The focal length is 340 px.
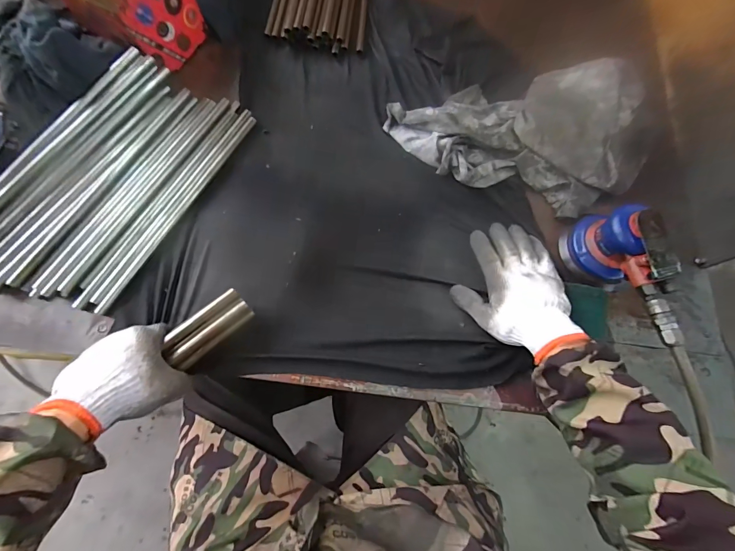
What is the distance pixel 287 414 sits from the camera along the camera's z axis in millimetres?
1049

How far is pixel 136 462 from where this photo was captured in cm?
98.4

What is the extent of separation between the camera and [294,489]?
469mm

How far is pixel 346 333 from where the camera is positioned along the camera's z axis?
460mm

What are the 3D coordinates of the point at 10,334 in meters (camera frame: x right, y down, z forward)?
(-0.455, 0.076, 0.437)

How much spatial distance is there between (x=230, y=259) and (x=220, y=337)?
119 mm

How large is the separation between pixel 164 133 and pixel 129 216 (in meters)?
0.13

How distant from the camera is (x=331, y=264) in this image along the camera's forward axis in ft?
1.59

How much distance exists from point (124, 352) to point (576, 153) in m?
0.64

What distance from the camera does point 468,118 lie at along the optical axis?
0.52 m

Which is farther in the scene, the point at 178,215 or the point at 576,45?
the point at 576,45

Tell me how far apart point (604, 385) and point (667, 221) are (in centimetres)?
38.9

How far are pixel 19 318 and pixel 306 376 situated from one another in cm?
37.4

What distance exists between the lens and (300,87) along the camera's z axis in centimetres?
57.3

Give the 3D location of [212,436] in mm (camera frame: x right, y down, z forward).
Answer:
(-240, 250, 532)

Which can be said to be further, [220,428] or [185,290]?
[220,428]

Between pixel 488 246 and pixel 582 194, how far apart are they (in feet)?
0.56

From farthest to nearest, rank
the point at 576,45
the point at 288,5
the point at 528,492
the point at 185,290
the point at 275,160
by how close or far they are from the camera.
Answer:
the point at 528,492 > the point at 576,45 > the point at 288,5 > the point at 275,160 > the point at 185,290

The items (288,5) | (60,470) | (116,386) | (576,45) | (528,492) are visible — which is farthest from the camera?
(528,492)

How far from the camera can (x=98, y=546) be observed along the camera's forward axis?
0.88 metres

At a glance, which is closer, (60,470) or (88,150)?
(60,470)

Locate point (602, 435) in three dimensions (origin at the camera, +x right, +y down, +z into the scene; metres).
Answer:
(0.228, 0.155, 0.332)

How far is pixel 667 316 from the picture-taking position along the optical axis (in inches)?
15.71
